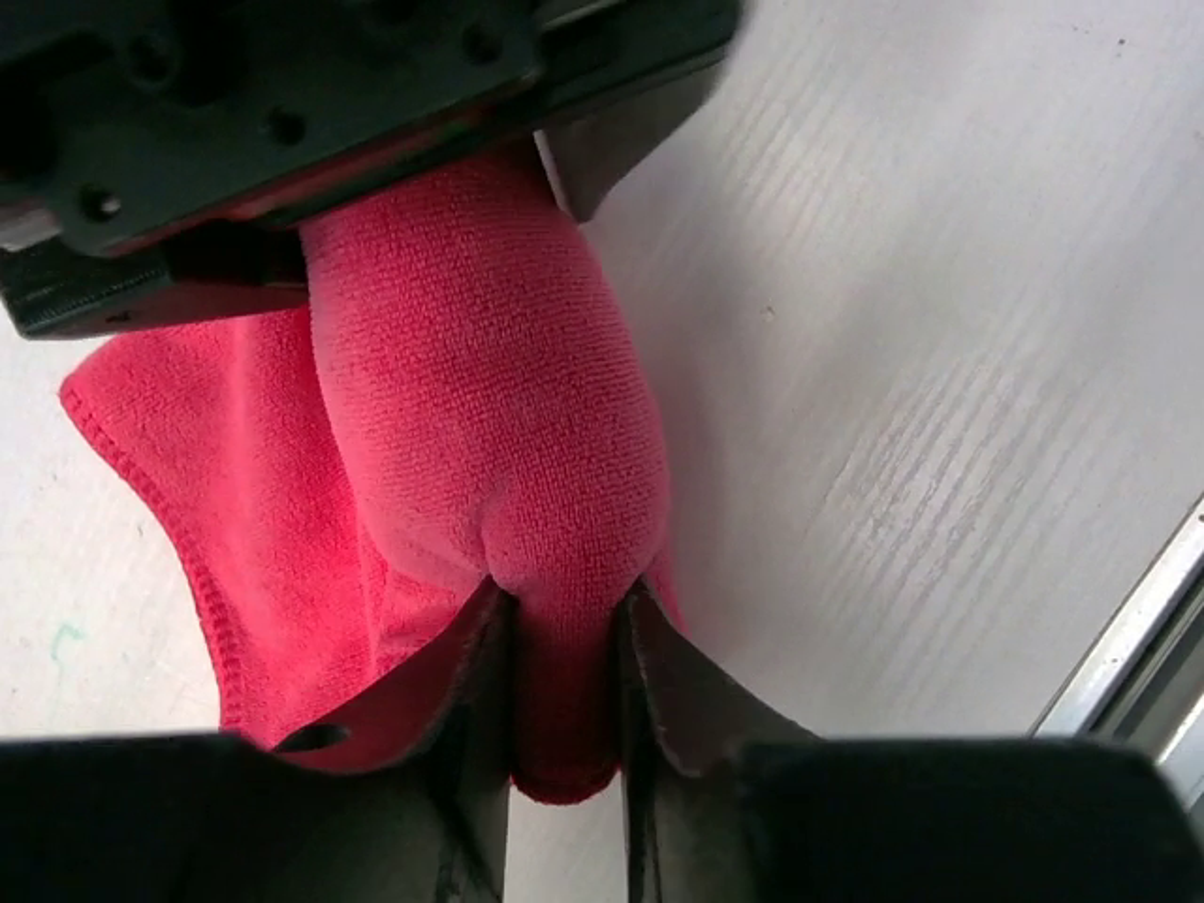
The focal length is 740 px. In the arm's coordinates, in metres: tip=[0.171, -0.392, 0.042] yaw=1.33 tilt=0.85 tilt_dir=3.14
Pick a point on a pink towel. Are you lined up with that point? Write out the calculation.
Pink towel: at (411, 437)
Spot straight below the gripper: (573, 578)
Gap right in the picture ≈ -0.015 m
Gap up in the picture ≈ 0.028 m
Picture right, in the arm's axes = (cos(yaw), sin(yaw)) = (cos(1.33), sin(1.33)) = (0.238, 0.971)
Picture up, in the arm's axes = (-sin(yaw), cos(yaw)) = (-0.971, 0.238)
Move = gap right · picture right + gap up · picture up = -0.015 · (0.238, 0.971) + 0.028 · (-0.971, 0.238) = (-0.031, -0.008) m
New position = tip + move = (0.171, -0.392) + (-0.031, -0.008) = (0.140, -0.400) m
Distance to move = √((-0.031)² + (-0.008)²) = 0.032 m
Lined up (within 0.02 m)? 0.032 ≥ 0.02, so no
